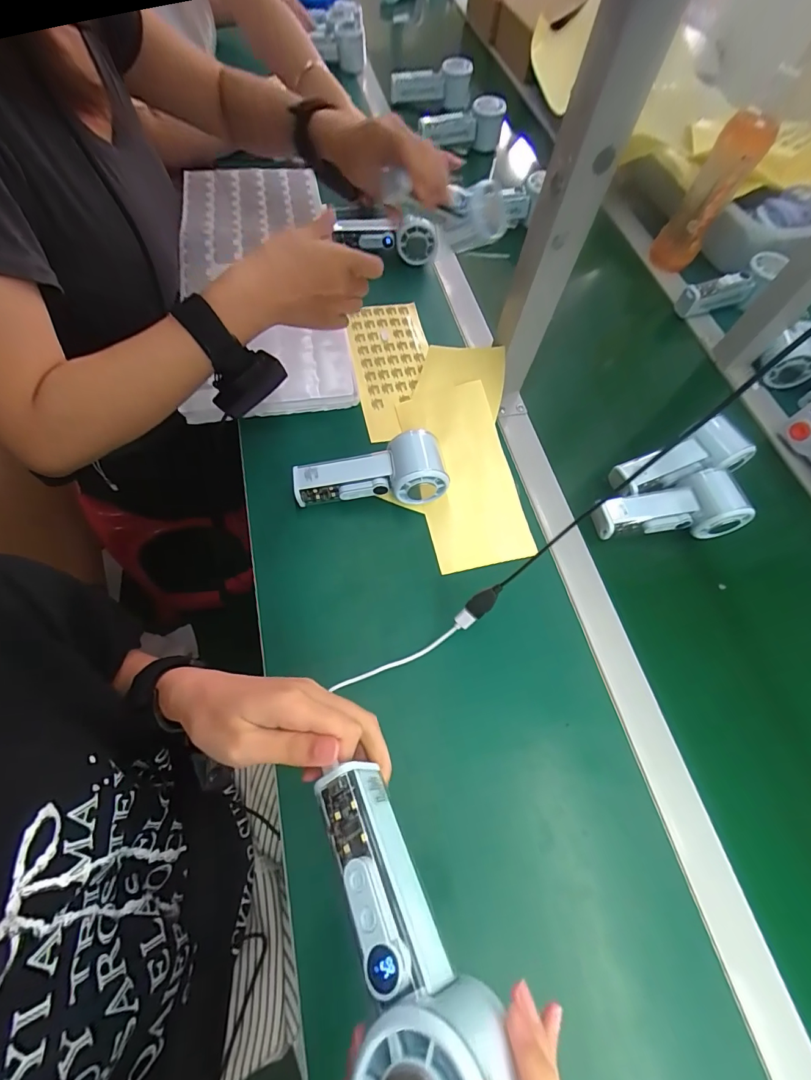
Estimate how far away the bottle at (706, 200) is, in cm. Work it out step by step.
Endpoints: (763, 114), (657, 268)
Actual size ≈ 26.4 cm
Apparent size = √((763 - 657)² + (268 - 114)²) = 187 px
Focal length ≈ 440 px
Depth = focal length × actual size / apparent size = 440 × 26.4 / 187 = 62.1 cm
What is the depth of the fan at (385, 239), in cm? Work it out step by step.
Endpoints: (335, 239), (439, 239)
Actual size ≈ 14.1 cm
Apparent size = 439 - 335 = 104 px
Depth = focal length × actual size / apparent size = 440 × 14.1 / 104 = 59.7 cm
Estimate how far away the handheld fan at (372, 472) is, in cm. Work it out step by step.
Endpoints: (297, 504), (441, 457)
Actual size ≈ 15.4 cm
Apparent size = √((441 - 297)² + (504 - 457)²) = 151 px
Depth = focal length × actual size / apparent size = 440 × 15.4 / 151 = 44.9 cm
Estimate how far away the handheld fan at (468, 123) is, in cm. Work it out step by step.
Endpoints: (420, 134), (506, 103)
Actual size ≈ 15.8 cm
Apparent size = √((506 - 420)² + (134 - 103)²) = 91 px
Depth = focal length × actual size / apparent size = 440 × 15.8 / 91 = 76.4 cm
